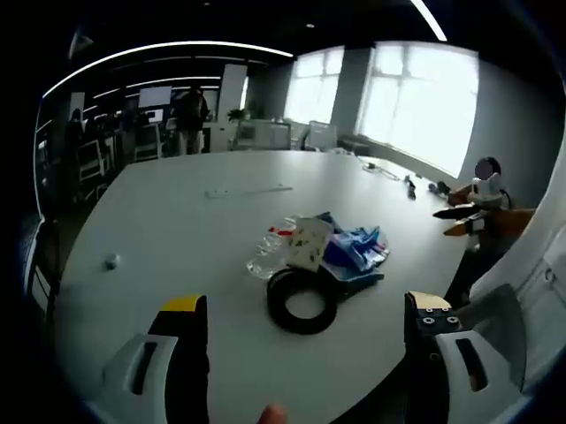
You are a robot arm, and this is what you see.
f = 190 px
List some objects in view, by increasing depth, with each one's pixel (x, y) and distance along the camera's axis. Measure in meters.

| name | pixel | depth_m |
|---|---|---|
| black tape roll | [286, 282] | 0.288 |
| clear plastic bottle | [271, 257] | 0.306 |
| blue plastic wrapper | [362, 250] | 0.364 |
| white office chair | [321, 136] | 2.207 |
| green potted plant | [237, 115] | 3.040 |

